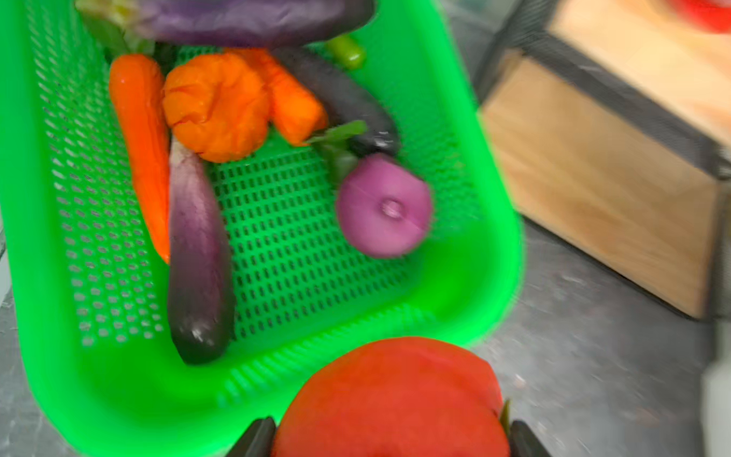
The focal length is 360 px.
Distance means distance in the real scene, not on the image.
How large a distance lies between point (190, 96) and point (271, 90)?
0.212 feet

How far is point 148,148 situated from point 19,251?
10.9cm

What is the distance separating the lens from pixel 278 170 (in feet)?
1.014

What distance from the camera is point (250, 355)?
0.265 metres

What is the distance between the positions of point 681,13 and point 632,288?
9.53 inches

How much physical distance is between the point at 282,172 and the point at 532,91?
0.261 meters

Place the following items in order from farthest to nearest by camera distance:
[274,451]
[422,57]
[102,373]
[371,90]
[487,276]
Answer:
1. [371,90]
2. [422,57]
3. [487,276]
4. [102,373]
5. [274,451]

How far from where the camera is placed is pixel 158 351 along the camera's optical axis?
232 millimetres

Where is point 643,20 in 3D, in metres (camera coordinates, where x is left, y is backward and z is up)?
(-0.155, -0.192, 0.108)

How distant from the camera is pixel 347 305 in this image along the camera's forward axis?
0.948 ft

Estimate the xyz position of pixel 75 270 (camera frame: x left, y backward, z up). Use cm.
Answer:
(15.7, -20.8, -2.2)

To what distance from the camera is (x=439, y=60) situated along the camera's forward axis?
0.254 m

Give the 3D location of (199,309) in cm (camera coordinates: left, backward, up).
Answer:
(10.6, -23.9, -4.9)

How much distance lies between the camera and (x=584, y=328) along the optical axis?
12.62 inches

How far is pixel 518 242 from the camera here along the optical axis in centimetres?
23.0

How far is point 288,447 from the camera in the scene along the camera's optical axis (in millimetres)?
77

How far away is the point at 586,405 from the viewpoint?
0.302 m

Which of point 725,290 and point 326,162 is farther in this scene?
point 725,290

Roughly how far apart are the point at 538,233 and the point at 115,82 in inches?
14.38

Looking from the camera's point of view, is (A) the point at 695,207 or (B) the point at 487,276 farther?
(A) the point at 695,207

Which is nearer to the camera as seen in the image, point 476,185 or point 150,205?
point 476,185

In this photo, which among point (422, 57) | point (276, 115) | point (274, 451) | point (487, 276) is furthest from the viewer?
point (276, 115)
